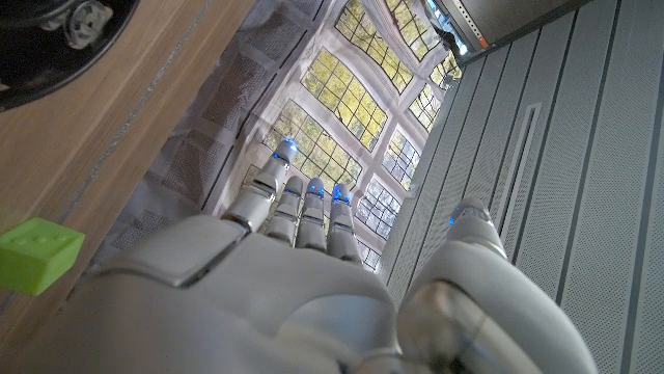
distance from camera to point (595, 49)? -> 4.6 feet.
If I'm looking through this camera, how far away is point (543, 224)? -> 4.0 feet.
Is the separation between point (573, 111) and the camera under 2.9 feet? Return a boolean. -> False
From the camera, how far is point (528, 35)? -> 6.0 feet.
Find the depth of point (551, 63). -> 5.2 feet.
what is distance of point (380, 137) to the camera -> 3.0 feet.
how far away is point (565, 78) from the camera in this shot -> 4.8 feet.
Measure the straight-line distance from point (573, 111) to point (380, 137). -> 4.2 feet.
